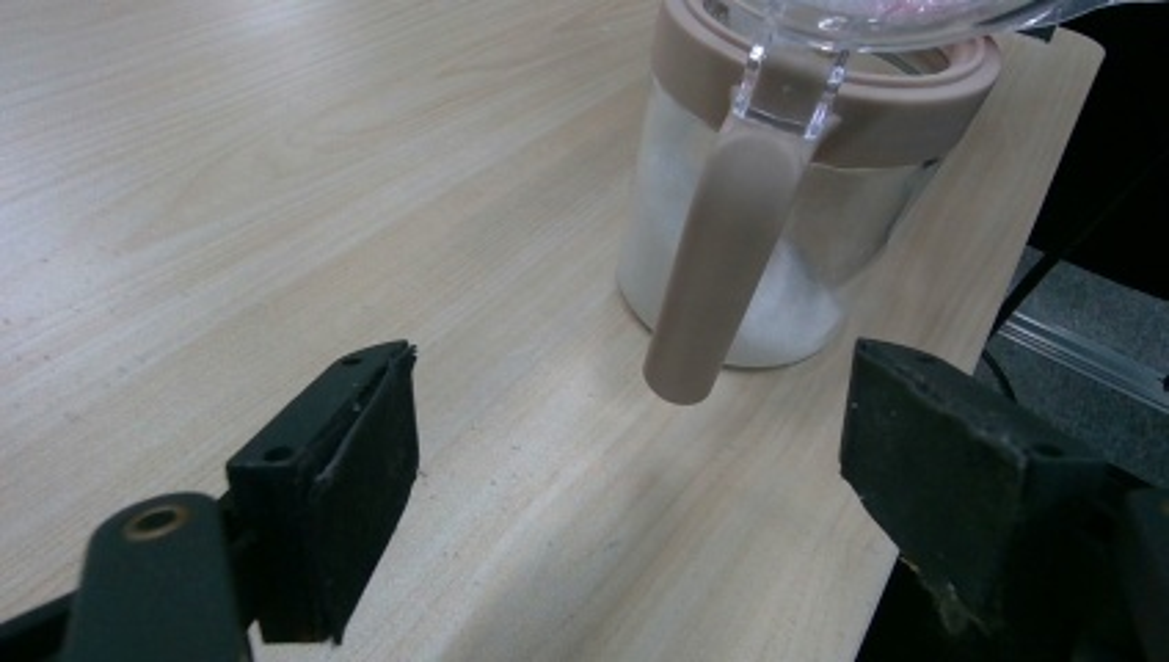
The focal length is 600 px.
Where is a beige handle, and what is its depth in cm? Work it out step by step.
Location: (756, 164)
Edges: (679, 246), (759, 277)
Apparent span = sqrt((759 - 679)**2 + (277 - 246)**2) = 86 px
Physical span ~ 1.7 cm
Distance from the camera = focal length * physical span / apparent span = 600 * 1.7 / 86 = 11.9 cm
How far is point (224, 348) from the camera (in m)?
0.172
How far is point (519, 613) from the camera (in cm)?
13.4
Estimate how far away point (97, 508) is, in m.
0.139
